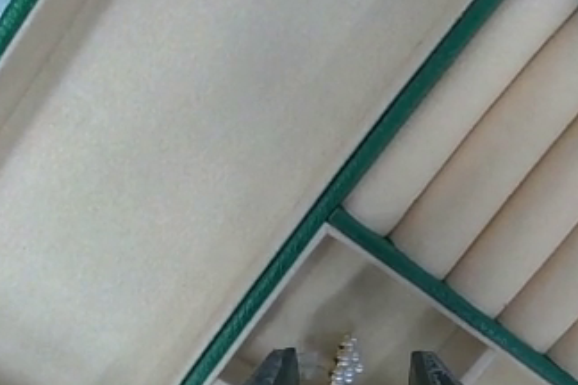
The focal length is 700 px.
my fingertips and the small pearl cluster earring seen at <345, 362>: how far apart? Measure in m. 0.014
